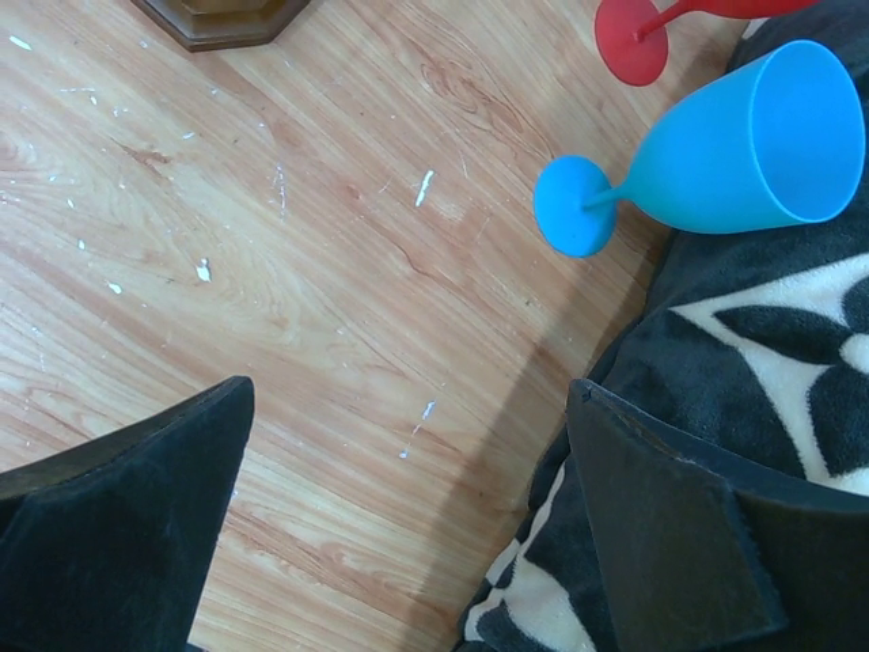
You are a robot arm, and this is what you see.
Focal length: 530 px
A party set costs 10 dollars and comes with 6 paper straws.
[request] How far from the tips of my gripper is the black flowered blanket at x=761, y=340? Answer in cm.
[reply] Approx. 20 cm
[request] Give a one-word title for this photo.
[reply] Goblets
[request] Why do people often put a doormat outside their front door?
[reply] A doormat lets people wipe dirt off their shoes before they come inside.
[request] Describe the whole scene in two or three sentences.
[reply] A robot gripper with two dark fingers is held over a light wood-grain surface dotted with small white marks. On the right, a blue plastic goblet and part of a red one lie on a black and white patterned fabric. The corner of a dark brown object shows at the top left.
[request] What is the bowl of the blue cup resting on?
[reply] The bowl of the blue cup is resting on the black and white fabric.
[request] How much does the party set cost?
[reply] The party set costs 10 dollars.
